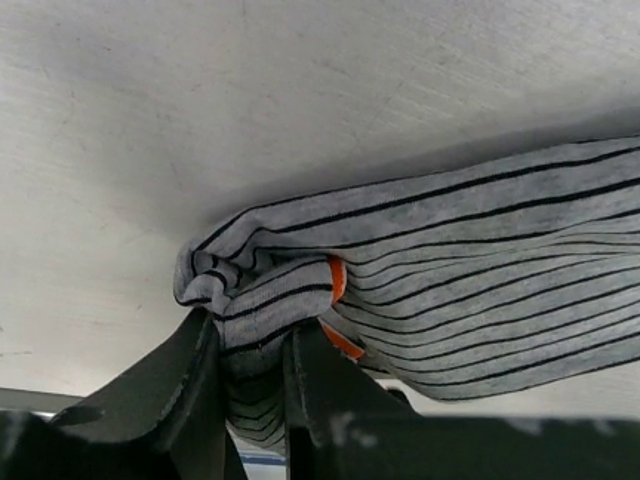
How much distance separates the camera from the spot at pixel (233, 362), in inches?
About 5.1 in.
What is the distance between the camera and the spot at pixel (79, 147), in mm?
Roughly 106 mm from the viewpoint.
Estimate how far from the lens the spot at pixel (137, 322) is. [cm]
Somewhere near 17.7 cm.
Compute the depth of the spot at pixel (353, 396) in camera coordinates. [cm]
I'd estimate 8.1 cm.
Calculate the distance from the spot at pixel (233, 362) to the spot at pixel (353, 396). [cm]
Estimated: 5.5 cm.
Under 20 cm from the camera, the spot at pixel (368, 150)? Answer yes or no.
Yes.
